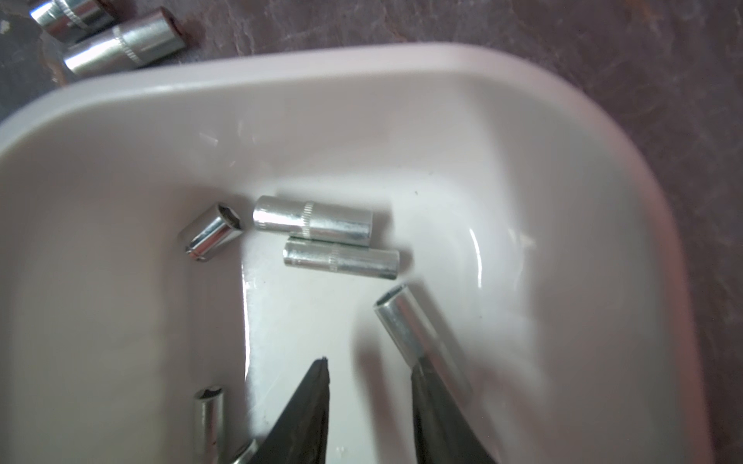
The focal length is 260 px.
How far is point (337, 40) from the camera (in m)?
0.127
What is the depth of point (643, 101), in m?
0.121
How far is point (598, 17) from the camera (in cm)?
12.4
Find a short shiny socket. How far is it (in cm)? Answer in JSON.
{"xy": [215, 227], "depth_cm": 10.8}
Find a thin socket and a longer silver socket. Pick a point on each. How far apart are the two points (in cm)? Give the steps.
Thin socket: at (305, 253), depth ~ 11.0 cm
Longer silver socket: at (308, 219), depth ~ 10.8 cm
Gap across the image ~ 1.3 cm
Depth gap = 11.0 - 10.8 = 0.2 cm
Total distance = sqrt(gap across the image**2 + depth gap**2) = sqrt(1.3**2 + 0.2**2) = 1.3 cm
